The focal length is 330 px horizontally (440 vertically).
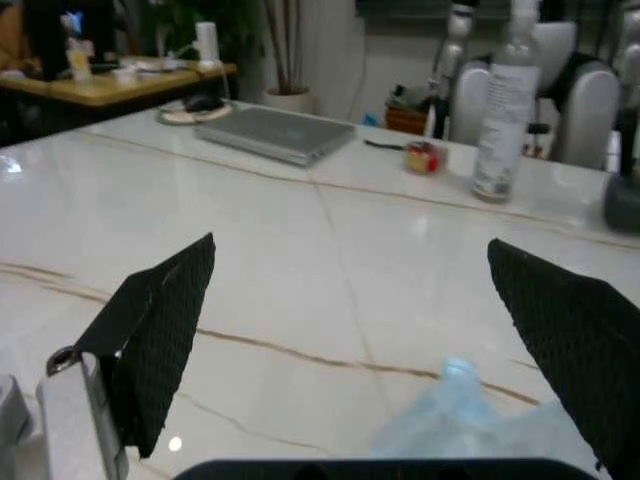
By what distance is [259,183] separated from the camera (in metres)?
0.515

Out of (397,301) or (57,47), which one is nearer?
(397,301)

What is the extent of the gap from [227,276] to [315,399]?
0.510ft

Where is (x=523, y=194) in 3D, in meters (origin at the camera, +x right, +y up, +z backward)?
(0.296, 0.050, -0.466)

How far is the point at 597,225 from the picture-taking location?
0.400m

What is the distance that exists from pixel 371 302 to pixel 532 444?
0.145 metres

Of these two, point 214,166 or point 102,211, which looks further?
point 214,166

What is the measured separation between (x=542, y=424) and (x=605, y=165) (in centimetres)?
66.6

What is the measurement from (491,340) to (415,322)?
6.2 cm

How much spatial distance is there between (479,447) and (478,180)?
0.319 meters

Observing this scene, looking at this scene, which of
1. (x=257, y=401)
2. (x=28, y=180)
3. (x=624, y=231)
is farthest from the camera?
(x=28, y=180)

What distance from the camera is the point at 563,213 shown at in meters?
0.425

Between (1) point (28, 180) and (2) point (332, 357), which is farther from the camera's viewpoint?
(1) point (28, 180)

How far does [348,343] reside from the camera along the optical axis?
0.273 m

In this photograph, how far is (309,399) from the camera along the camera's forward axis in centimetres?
23.5

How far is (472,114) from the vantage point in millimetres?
710

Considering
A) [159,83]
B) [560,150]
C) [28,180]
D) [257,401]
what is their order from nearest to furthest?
[257,401]
[28,180]
[560,150]
[159,83]

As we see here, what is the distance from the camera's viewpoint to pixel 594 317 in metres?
0.078

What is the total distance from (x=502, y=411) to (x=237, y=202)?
1.216 feet

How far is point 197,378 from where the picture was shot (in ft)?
0.820

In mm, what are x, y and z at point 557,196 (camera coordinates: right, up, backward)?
(342, 47, -461)

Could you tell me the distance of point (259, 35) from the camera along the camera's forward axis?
2.812 meters

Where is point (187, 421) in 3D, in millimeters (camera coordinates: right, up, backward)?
(-91, -94, -224)
